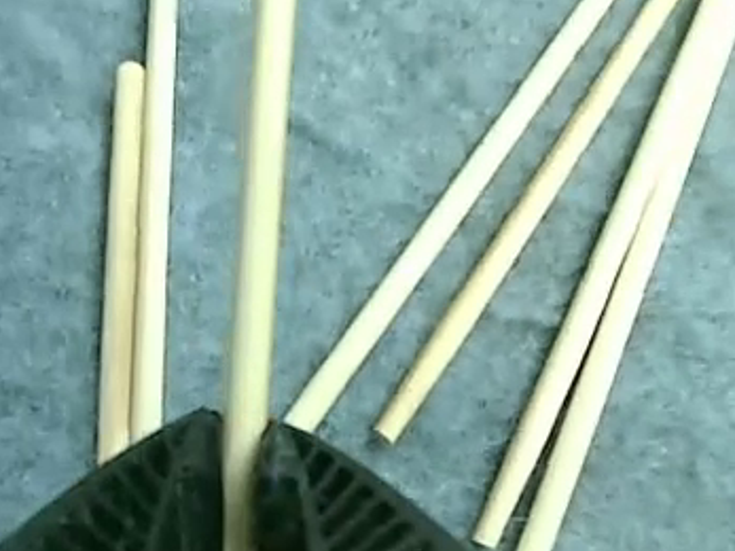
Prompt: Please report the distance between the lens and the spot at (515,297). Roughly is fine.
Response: 19 centimeters

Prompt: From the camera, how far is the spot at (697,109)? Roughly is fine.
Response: 20 centimeters

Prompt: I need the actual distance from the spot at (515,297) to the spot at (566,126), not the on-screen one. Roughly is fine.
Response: 4 centimeters

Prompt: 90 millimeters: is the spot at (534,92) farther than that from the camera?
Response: Yes

